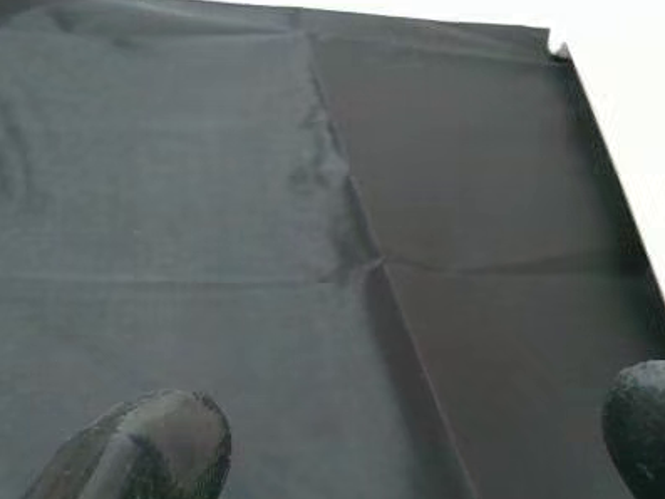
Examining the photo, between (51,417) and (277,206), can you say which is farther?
(277,206)

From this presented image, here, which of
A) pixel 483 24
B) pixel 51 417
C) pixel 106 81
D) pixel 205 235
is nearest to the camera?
pixel 51 417

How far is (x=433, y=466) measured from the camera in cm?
20.0

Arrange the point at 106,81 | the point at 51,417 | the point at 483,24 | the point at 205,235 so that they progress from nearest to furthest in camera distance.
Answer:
the point at 51,417 → the point at 205,235 → the point at 106,81 → the point at 483,24

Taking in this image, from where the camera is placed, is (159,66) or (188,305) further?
(159,66)

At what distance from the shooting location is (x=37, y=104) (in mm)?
342

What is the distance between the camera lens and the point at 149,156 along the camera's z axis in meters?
0.313

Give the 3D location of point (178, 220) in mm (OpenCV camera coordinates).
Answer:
(-61, -11, 280)

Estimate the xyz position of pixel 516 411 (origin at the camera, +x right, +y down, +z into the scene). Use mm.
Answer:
(62, 54, 220)

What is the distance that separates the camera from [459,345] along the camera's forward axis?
242mm

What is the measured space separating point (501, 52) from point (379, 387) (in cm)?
30.1

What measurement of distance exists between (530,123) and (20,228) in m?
0.262

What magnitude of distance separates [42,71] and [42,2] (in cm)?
8.2

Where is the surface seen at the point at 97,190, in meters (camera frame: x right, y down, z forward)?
(-0.098, -0.024, 0.294)

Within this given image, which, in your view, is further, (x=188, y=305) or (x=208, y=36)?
(x=208, y=36)

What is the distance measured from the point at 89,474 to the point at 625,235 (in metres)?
0.285

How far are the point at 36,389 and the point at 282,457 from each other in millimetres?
79

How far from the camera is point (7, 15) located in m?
0.407

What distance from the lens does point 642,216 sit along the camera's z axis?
313mm

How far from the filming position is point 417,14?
50.3 cm

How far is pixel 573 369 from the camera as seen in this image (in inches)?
9.38

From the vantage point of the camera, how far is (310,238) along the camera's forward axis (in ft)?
0.919
